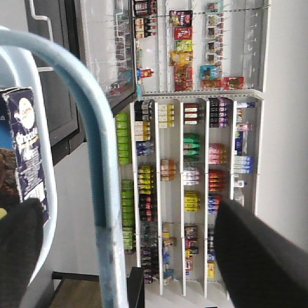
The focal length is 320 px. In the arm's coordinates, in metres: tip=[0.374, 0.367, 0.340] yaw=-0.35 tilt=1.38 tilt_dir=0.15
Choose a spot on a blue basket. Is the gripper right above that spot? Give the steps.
Blue basket: at (90, 96)
Spot straight below the gripper: (110, 218)
Gap right in the picture ≈ -0.012 m
Gap up in the picture ≈ 0.045 m
Picture right, in the arm's axes = (cos(yaw), sin(yaw)) = (cos(-0.35), sin(-0.35)) = (0.939, -0.343)
Picture up, in the arm's axes = (-sin(yaw), cos(yaw)) = (0.343, 0.939)
Move = gap right * picture right + gap up * picture up = -0.012 * (0.939, -0.343) + 0.045 * (0.343, 0.939) = (0.004, 0.046) m
New position = tip + move = (0.374, 0.367) + (0.004, 0.046) = (0.378, 0.413) m
Distance to move = sqrt(0.004^2 + 0.046^2) = 0.046 m
Lined up (within 0.02 m)? 0.046 >= 0.02, so no
